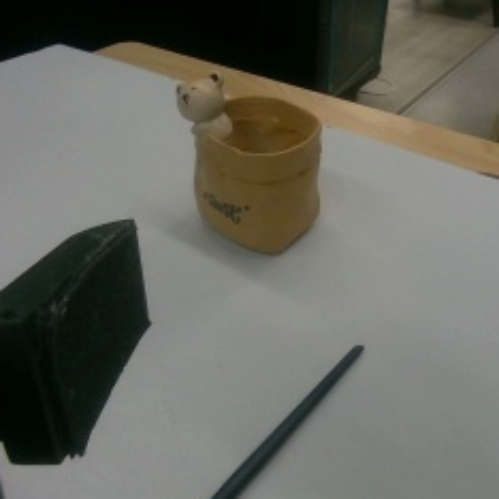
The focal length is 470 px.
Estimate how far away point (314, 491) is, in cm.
19.8
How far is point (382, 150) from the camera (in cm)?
41.1
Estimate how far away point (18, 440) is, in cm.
6.8
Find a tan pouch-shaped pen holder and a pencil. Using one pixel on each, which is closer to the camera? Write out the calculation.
Tan pouch-shaped pen holder: pixel (256, 167), depth ≈ 26.0 cm
Pencil: pixel (233, 485), depth ≈ 19.6 cm
Depths: 19.6 < 26.0
Answer: pencil
